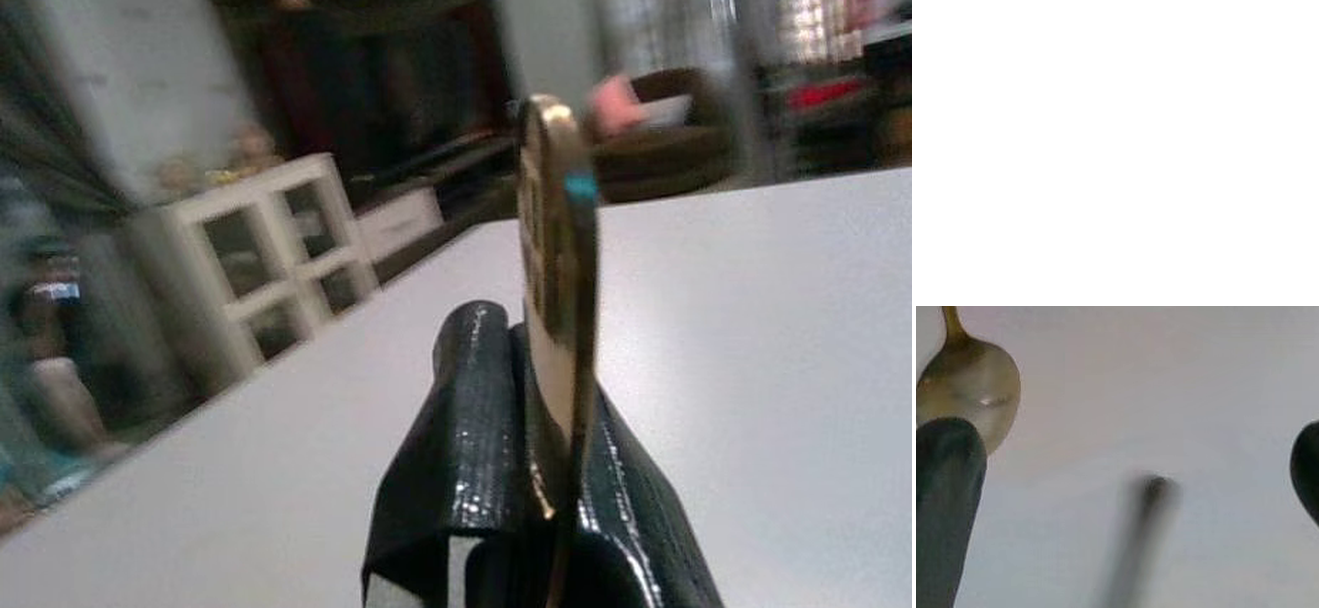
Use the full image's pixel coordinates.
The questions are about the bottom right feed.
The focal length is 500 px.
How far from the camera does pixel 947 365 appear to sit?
0.169 m

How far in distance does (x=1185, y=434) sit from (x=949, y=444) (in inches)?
9.04

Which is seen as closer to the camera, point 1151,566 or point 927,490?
point 927,490

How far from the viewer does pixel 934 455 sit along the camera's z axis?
0.265 feet

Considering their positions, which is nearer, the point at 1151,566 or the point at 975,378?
the point at 975,378

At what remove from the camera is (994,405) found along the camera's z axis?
0.576 ft

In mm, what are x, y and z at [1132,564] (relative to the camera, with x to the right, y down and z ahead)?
(6, 44, 215)

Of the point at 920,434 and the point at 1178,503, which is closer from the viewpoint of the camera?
the point at 920,434

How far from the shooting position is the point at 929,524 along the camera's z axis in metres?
0.074

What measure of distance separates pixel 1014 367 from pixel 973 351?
0.017 meters

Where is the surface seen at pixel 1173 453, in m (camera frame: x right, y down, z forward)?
(0.032, -0.003, 0.286)

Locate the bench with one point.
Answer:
(1203, 361)

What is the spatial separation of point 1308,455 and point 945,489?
69mm

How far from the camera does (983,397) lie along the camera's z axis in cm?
17.2

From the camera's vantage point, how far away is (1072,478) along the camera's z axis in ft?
0.862

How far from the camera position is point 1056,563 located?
8.43 inches

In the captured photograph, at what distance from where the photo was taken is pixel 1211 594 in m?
0.202

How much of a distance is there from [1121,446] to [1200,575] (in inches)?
3.98
